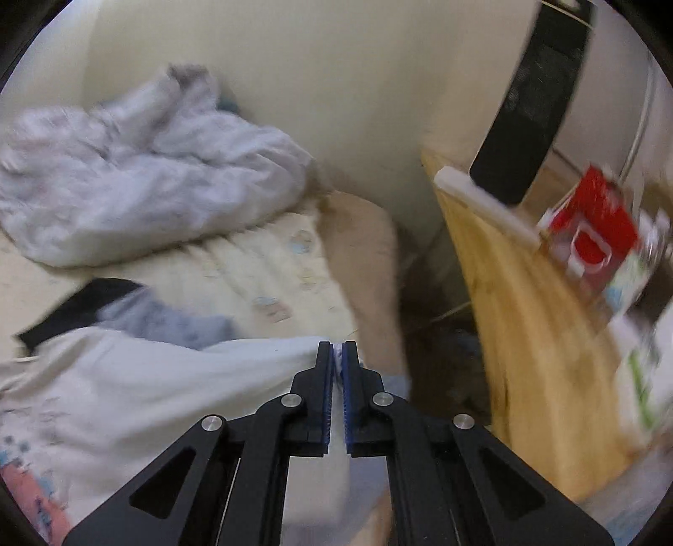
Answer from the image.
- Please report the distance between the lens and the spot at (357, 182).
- 79.4cm, roughly.
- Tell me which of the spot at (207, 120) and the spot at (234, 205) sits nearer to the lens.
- It looks like the spot at (234, 205) is nearer.
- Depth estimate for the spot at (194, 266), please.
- 36.3cm or so.
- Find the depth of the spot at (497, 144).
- The spot at (497, 144) sits about 31.0cm away.
